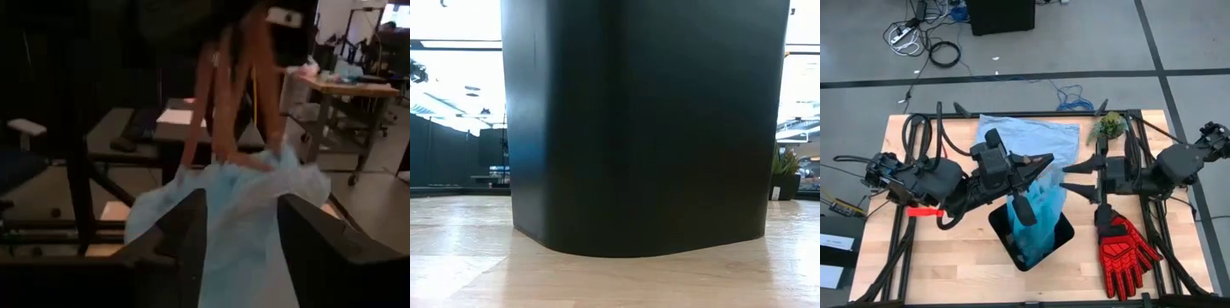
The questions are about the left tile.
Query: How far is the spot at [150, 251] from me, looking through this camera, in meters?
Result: Depth: 0.062 m.
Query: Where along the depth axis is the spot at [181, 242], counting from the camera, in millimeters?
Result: Somewhere near 67 mm.
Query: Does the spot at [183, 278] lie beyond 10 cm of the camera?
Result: no
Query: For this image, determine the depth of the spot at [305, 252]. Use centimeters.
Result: 7.5 cm from the camera.
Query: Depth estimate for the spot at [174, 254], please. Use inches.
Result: Depth: 2.4 in.
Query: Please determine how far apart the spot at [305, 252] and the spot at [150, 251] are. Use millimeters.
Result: 42 mm
